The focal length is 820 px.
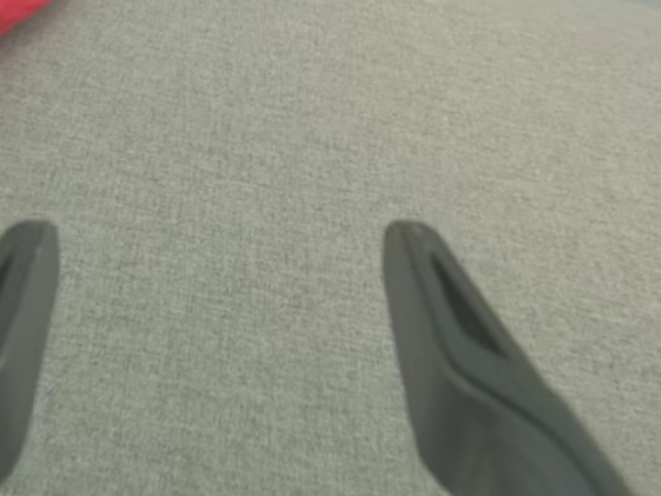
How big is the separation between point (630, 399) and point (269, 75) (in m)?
0.16

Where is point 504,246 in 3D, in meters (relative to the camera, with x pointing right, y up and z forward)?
(0.056, 0.001, 0.280)

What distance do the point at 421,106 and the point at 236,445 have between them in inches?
6.81

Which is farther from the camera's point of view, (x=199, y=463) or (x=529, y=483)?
(x=199, y=463)

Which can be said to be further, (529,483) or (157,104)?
(157,104)

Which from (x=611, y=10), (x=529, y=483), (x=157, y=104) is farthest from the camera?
(x=611, y=10)

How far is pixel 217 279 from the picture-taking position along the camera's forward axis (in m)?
0.23

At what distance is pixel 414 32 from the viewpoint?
37.4 centimetres

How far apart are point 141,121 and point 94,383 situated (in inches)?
4.06

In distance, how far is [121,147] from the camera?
0.26m

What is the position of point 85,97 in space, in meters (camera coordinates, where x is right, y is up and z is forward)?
(-0.083, 0.051, 0.268)

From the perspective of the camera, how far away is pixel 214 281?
0.23 m

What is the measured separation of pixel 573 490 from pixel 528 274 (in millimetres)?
205

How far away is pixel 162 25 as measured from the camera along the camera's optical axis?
31.5cm

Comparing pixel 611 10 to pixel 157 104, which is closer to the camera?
pixel 157 104

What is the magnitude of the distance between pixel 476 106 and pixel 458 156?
1.63 inches

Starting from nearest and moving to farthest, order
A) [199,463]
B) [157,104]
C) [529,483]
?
[529,483] → [199,463] → [157,104]

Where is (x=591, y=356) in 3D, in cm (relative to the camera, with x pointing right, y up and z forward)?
(7.6, -3.2, 25.8)

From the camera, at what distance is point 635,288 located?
28.6cm

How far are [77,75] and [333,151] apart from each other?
0.09m

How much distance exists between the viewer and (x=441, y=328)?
0.294ft

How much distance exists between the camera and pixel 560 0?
47.2 centimetres

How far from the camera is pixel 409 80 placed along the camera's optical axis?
338 millimetres
